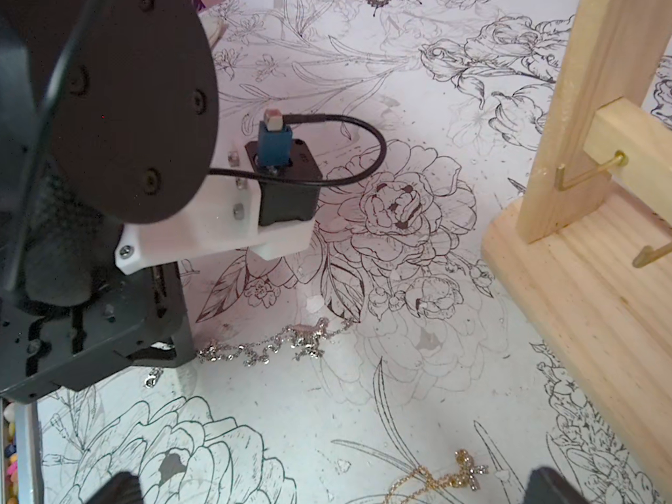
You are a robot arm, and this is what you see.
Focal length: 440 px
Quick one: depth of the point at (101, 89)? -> 0.092m, roughly.
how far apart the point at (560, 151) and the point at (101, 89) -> My estimate is 0.183m.
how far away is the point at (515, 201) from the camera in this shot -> 0.269m from the camera.
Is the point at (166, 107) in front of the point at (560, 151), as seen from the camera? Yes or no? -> yes
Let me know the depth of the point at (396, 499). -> About 0.210m.
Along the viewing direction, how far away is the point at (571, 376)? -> That's 0.222m.
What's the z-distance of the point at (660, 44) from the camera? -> 0.173m from the camera.
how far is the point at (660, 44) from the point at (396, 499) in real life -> 0.212m
